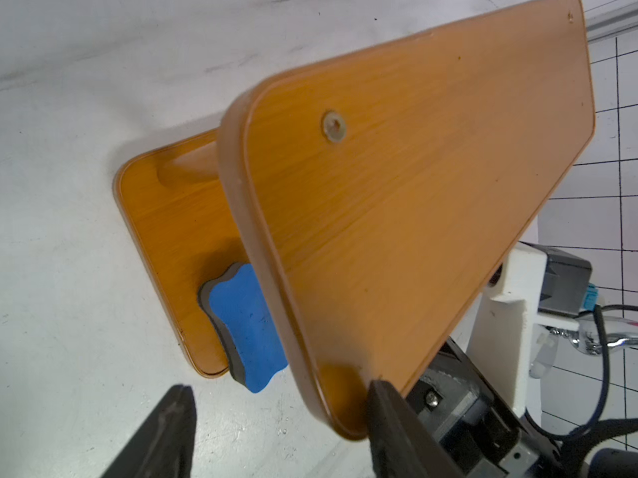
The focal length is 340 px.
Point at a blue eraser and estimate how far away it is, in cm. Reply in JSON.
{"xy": [229, 296], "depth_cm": 19.8}
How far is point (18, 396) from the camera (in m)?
0.16
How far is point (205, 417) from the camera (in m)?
0.22
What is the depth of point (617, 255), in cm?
54.5
